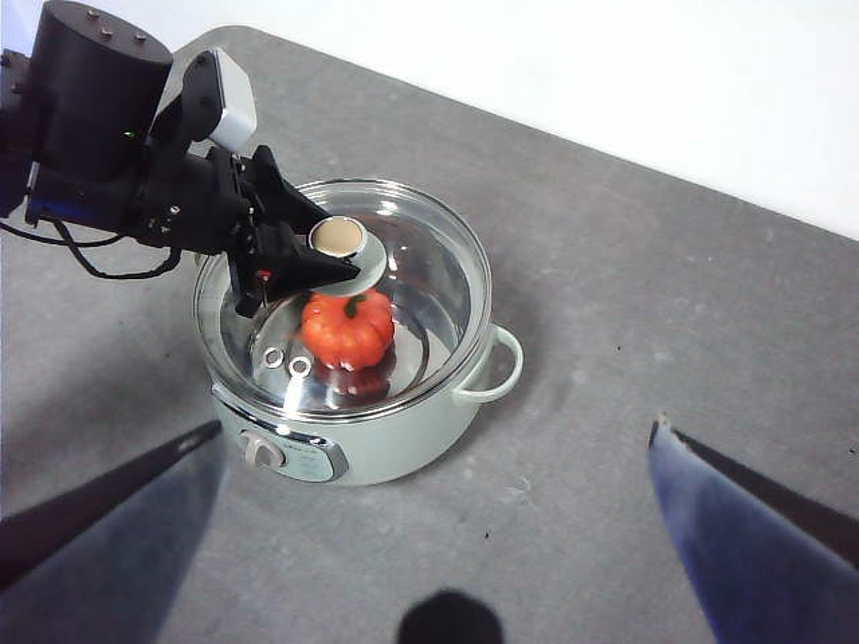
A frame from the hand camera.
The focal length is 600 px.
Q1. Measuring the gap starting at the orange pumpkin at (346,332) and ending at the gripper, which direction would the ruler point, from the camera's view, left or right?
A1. Right.

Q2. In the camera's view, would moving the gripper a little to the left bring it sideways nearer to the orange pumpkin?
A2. Yes.

